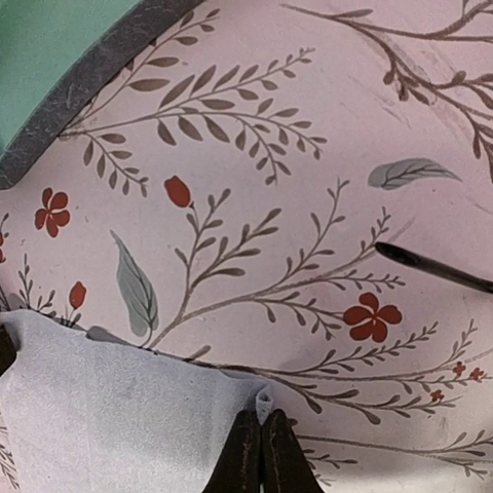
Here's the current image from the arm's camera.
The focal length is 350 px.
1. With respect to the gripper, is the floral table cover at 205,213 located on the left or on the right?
Left
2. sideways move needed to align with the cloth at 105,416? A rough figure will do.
Left by 5 cm
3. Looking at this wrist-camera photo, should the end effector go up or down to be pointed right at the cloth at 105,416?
Down
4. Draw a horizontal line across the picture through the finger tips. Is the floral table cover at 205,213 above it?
Yes
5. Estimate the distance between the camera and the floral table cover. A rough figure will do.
9 cm
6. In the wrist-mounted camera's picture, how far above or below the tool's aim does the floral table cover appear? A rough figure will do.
Up by 6 cm
